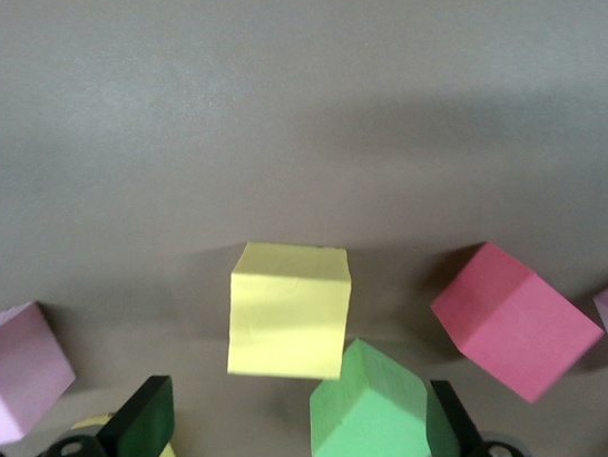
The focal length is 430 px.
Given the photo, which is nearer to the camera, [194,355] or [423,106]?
[423,106]

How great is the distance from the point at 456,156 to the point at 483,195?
1.28 inches

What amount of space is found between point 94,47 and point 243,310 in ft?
0.57

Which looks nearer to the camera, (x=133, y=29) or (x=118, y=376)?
(x=133, y=29)

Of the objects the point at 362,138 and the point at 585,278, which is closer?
the point at 362,138

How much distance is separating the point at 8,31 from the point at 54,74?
3.1 cm

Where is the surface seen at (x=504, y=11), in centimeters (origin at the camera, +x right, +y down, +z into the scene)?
(11.8, -12.7, 24.7)

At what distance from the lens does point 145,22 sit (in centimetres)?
25.3

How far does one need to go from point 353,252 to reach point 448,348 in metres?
0.10

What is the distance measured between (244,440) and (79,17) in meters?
0.30

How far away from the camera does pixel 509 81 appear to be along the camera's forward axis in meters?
0.26

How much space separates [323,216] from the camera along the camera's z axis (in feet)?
0.92

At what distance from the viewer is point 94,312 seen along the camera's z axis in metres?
0.30

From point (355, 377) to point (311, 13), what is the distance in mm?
220

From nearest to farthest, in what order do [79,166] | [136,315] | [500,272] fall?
[500,272] < [79,166] < [136,315]

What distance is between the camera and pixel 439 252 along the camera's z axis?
0.29m

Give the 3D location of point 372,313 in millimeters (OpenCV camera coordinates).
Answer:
(48, 60, 298)

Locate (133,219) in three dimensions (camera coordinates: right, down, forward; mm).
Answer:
(-110, -6, 283)

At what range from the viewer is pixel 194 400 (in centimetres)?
31.8

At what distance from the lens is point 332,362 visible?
241 mm

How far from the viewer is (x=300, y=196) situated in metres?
0.28

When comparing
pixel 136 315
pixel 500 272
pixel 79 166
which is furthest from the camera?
pixel 136 315

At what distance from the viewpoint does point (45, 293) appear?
11.73 inches
